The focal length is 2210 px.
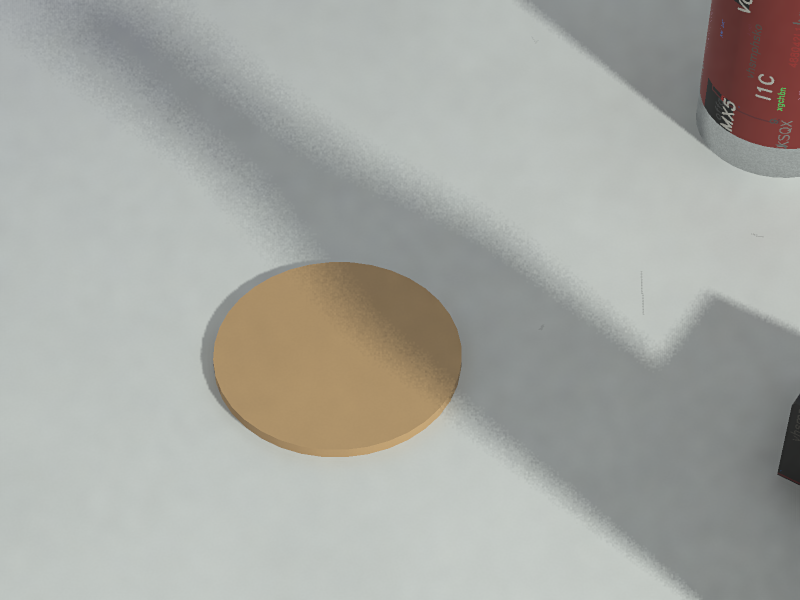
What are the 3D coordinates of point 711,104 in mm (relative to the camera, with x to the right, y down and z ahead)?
(116, -73, 821)

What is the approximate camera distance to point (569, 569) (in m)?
0.70

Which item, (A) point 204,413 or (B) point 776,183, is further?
(B) point 776,183

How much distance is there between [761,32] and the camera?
0.78 metres

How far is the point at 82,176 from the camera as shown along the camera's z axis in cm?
82.4

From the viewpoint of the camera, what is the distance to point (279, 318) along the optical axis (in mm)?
771

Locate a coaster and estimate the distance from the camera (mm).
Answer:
[337, 359], 758 mm

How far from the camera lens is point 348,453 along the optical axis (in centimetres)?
73.3

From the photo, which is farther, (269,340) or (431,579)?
(269,340)

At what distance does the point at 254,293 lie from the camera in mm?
779

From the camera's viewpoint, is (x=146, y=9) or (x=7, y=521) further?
(x=146, y=9)

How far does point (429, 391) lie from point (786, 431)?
121 mm

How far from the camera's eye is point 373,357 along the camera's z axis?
0.76 metres

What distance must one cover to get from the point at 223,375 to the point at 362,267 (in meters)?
0.07

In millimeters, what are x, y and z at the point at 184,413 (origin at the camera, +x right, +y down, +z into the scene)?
(-73, 38, 747)

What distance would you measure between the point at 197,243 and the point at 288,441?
0.10 m

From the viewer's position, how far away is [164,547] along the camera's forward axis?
0.71 meters

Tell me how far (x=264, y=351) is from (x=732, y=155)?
0.20 meters
